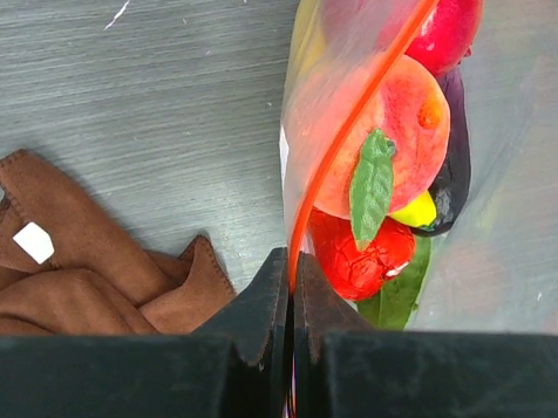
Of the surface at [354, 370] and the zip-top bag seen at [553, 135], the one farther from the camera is the zip-top bag seen at [553, 135].
